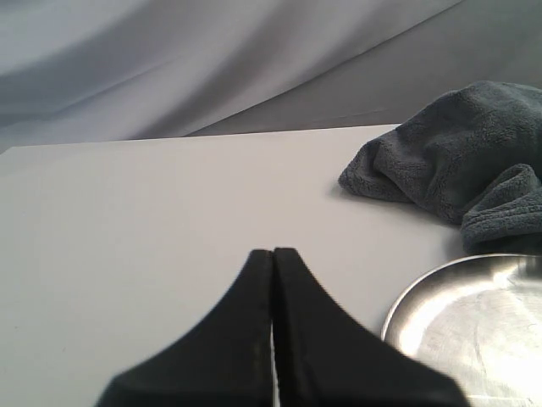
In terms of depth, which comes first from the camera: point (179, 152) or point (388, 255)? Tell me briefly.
Closer: point (388, 255)

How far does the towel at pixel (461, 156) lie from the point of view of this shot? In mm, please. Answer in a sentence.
The camera is 426 mm from the towel at pixel (461, 156).

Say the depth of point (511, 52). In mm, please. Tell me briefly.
Roughly 1010 mm from the viewpoint.

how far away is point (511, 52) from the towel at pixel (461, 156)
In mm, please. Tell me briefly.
Close to 757 mm.

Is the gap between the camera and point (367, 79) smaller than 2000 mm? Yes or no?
Yes

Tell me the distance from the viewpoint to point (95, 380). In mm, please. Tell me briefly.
Maybe 337 mm.

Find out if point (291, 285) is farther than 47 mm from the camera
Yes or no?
Yes

